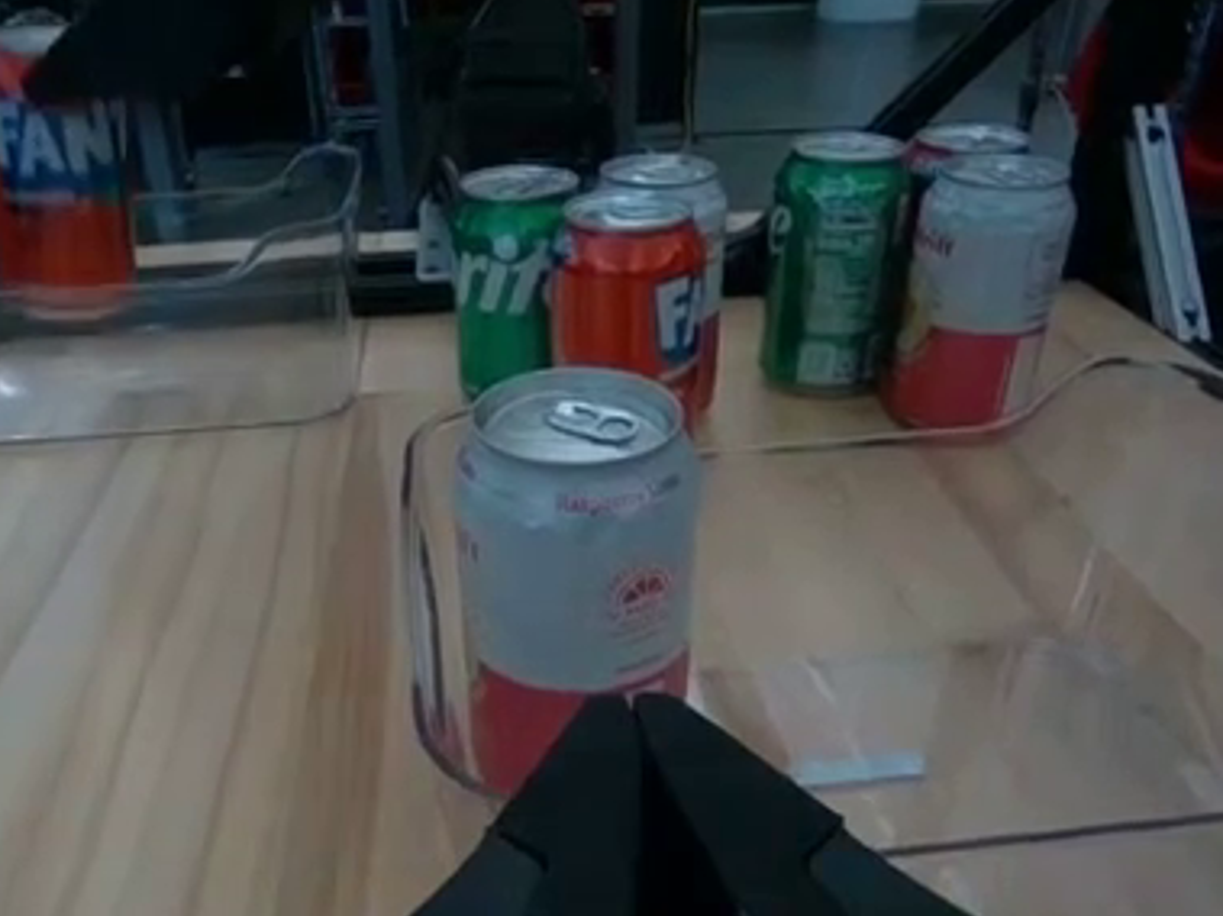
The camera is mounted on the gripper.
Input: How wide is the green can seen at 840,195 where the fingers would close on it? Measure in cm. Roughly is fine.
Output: Approx. 6 cm.
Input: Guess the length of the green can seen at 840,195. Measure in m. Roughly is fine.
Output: Approx. 0.13 m.
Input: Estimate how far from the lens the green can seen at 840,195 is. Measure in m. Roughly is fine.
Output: Approx. 0.50 m.
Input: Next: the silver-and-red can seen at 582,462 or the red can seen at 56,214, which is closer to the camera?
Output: The silver-and-red can.
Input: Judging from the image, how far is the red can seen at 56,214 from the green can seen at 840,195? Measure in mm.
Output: Approx. 371 mm.
